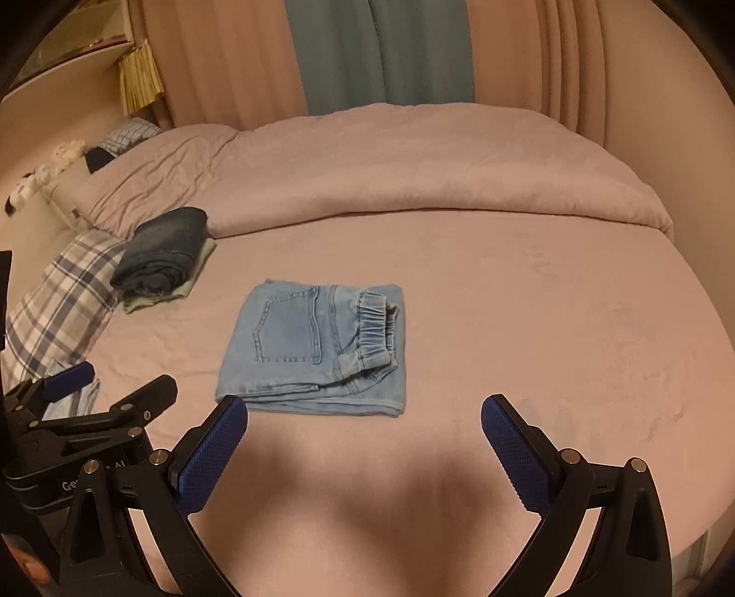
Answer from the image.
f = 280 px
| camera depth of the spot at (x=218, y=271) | 46.3 centimeters |
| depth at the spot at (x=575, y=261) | 34.5 centimeters |
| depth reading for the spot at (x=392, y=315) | 32.0 centimeters |
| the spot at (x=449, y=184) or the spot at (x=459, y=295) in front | the spot at (x=459, y=295) |
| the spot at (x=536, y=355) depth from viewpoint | 27.6 centimeters |
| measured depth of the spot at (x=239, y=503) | 21.9 centimeters |
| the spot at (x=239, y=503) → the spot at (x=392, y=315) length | 27.0 centimeters |
